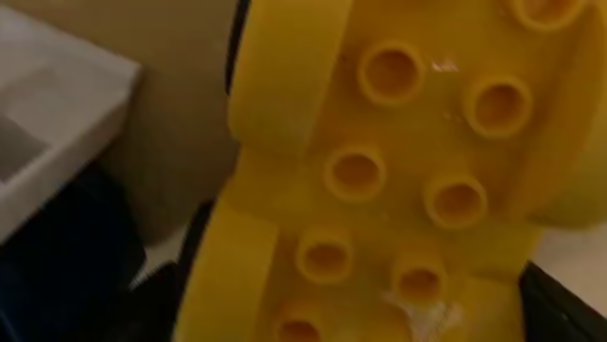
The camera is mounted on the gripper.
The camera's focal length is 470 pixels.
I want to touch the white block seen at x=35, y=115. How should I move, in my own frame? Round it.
2 inches left, 2 inches up and 0 inches back in the hand's frame.

